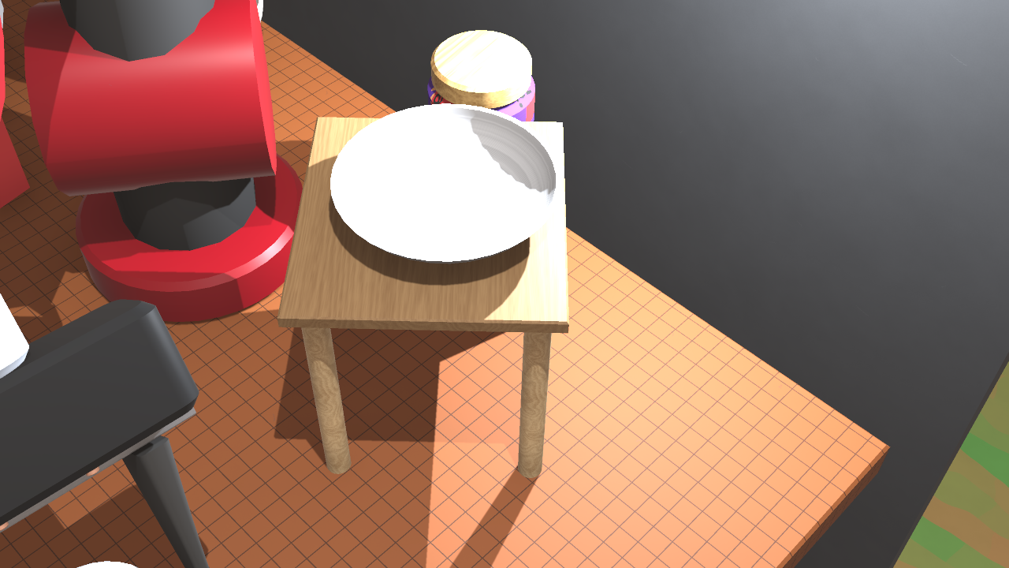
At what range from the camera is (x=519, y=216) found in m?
0.537

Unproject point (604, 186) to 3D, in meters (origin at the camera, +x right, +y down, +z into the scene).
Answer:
(0.082, -0.080, 0.923)

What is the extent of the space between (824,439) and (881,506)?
0.981ft

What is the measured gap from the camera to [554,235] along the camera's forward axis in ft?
1.762

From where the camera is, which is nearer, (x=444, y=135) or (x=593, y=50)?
(x=444, y=135)

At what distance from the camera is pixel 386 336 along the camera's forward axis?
67.3cm

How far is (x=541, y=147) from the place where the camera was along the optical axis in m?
0.548

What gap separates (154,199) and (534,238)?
238 mm

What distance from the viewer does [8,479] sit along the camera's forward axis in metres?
0.375

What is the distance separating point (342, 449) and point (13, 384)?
23.8 cm

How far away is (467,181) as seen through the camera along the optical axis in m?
0.556

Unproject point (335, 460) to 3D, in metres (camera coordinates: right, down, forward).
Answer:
(-0.090, 0.094, 0.598)

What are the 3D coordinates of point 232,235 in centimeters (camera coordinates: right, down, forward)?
(-16.4, -2.9, 67.9)

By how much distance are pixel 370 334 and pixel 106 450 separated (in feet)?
0.942

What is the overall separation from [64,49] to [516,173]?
9.54 inches

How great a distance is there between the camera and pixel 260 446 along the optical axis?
2.031 ft

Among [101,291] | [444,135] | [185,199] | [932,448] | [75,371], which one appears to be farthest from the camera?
[932,448]

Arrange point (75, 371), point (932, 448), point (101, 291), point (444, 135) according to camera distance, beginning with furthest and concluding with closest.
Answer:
point (932, 448)
point (101, 291)
point (444, 135)
point (75, 371)

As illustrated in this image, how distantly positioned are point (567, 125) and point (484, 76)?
0.308m

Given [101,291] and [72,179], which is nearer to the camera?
[72,179]

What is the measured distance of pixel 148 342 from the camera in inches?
15.84

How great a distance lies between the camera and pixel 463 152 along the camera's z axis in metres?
0.567
